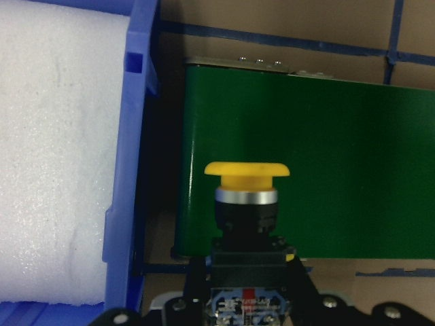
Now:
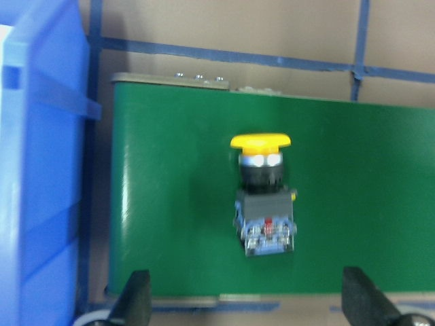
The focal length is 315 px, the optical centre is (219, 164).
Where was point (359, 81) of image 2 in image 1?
[392, 65]
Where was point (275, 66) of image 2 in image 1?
[317, 50]
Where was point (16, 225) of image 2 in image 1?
[135, 188]
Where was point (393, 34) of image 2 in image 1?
[425, 22]
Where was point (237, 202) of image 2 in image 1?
moved
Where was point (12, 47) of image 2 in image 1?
[134, 37]
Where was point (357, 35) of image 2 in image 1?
[393, 23]
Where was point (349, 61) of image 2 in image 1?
[384, 47]
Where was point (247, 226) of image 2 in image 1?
moved
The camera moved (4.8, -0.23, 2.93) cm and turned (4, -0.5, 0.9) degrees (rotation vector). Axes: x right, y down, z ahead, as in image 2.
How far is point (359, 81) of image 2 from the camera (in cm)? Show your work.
Match in image 1: (392, 65)
Lens distortion: small
Without the rotation = (392, 65) rotated by (-4, 0.5, -0.9) degrees = (391, 86)
Shift in x = 391 − 359 = 32 px
Pixels from centre = 391 − 219 = 172 px
Depth = (focal length × move right − pixels from centre × move ahead) / shift = (315 × 4.8 − 172 × 2.93) / 32 = (1512 − 503.96) / 32 = 1008.04 / 32 = 31.5 cm
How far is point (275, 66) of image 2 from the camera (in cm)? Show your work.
Match in image 1: (317, 50)
Lens distortion: small
Without the rotation = (317, 50) rotated by (-4, 0.5, -0.9) degrees = (316, 73)
Shift in x = 316 − 275 = 41 px
Pixels from centre = 316 − 219 = 97 px
Depth = (focal length × move right − pixels from centre × move ahead) / shift = (315 × 4.8 − 97 × 2.93) / 41 = (1512 − 284.21) / 41 = 1227.79 / 41 = 29.9 cm
